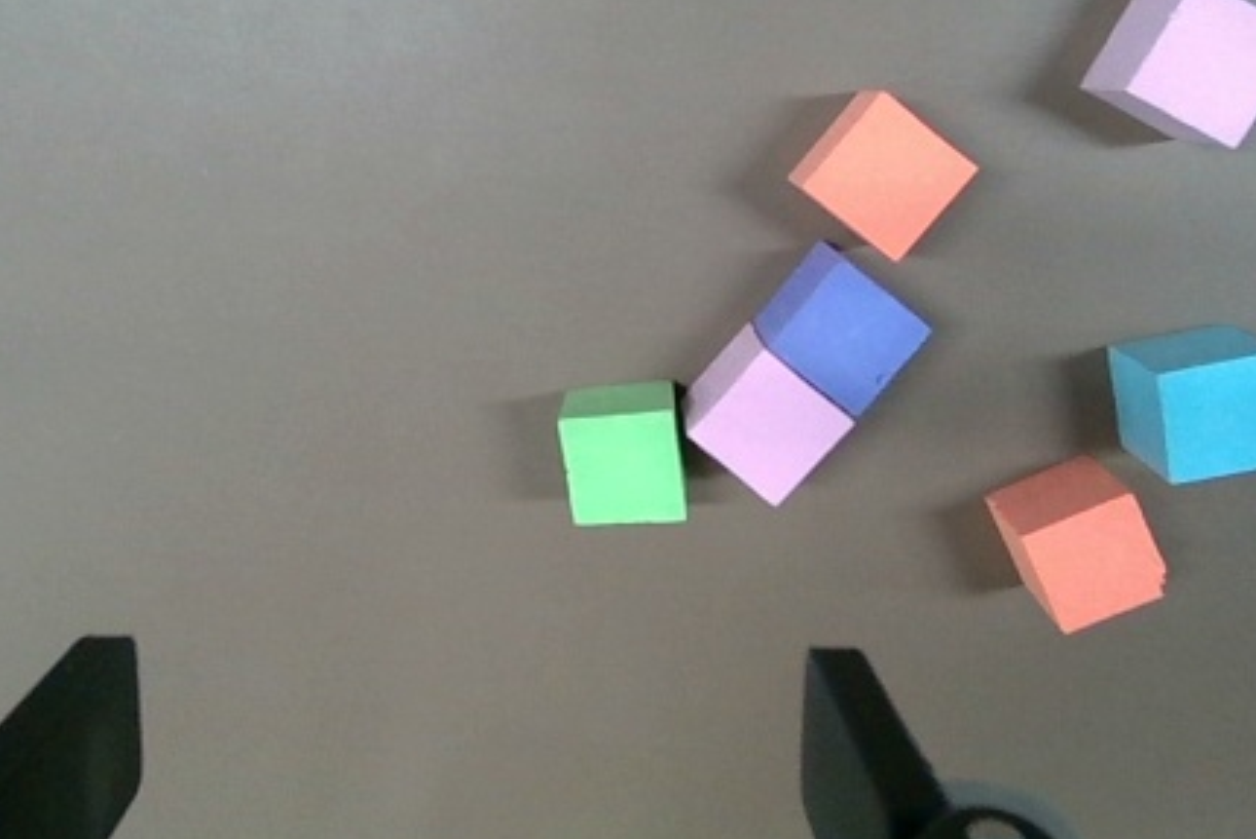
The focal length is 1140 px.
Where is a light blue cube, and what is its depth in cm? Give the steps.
Location: (1207, 404)
Endpoints: (1193, 332), (1215, 476)
Size in the image = sqrt((1215 - 1193)^2 + (476 - 332)^2) = 146 px
True size: about 7.5 cm
Distance = focal length * true size / size in the image = 1140 * 7.5 / 146 = 58.6 cm
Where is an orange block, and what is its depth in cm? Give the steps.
Location: (880, 171)
Endpoints: (831, 129), (936, 217)
Size in the image = sqrt((936 - 831)^2 + (217 - 129)^2) = 137 px
True size: about 6.6 cm
Distance = focal length * true size / size in the image = 1140 * 6.6 / 137 = 54.9 cm
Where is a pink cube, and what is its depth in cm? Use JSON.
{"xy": [1193, 59], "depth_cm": 52.7}
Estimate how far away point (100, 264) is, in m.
0.66
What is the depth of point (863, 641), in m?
0.66
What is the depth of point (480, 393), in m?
0.65
